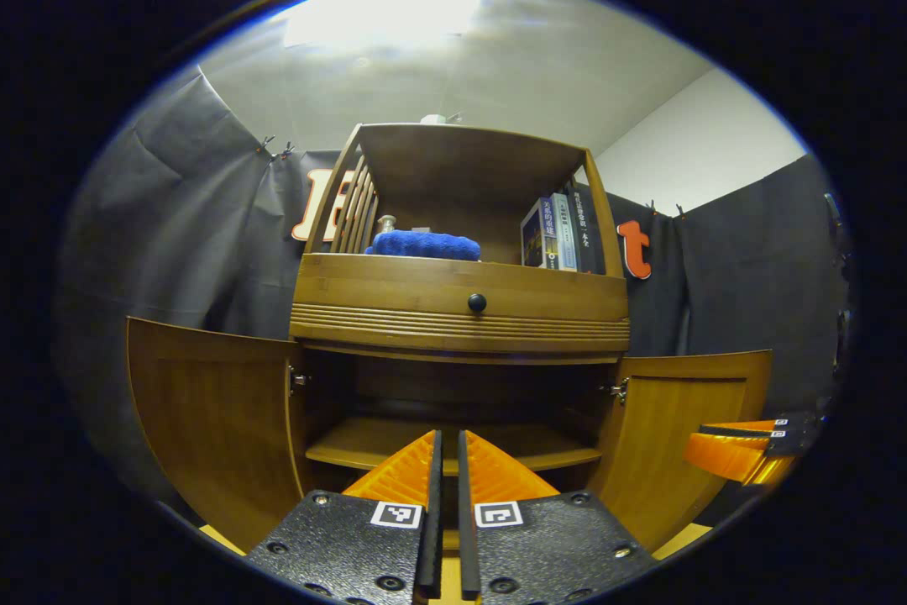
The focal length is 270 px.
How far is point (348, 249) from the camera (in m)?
0.585
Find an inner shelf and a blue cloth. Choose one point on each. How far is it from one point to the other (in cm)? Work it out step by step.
Inner shelf: pixel (386, 441), depth: about 45.0 cm
Blue cloth: pixel (424, 245), depth: about 41.7 cm
Gap across the image: about 41.6 cm
Depth gap = 45.0 - 41.7 = 3.3 cm
Total distance = sqrt(gap across the image^2 + depth gap^2) = sqrt(41.6^2 + 3.3^2) = 41.7 cm
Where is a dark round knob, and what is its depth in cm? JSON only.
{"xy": [477, 302], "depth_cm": 36.2}
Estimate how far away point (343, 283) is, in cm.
36.3
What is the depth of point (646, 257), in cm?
89.5
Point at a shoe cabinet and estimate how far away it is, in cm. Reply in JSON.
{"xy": [463, 337], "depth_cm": 36.0}
